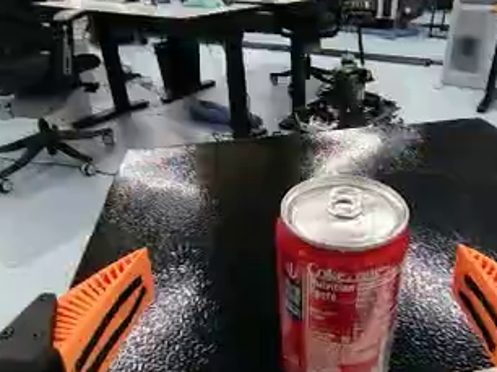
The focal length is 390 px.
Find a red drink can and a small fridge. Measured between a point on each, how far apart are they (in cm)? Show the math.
Red drink can: pixel (341, 294), depth ≈ 15.2 cm
Small fridge: pixel (208, 205), depth ≈ 35.2 cm
Difference in the image plane ≈ 10.2 cm
Depth difference = 35.2 - 15.2 = 20.0 cm
Straight-line distance = √(difference in the image plane² + depth difference²) = √(10.2² + 20.0²) = 22.5 cm
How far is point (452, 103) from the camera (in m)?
3.041
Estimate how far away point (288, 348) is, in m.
0.187
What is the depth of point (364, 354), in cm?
17.0
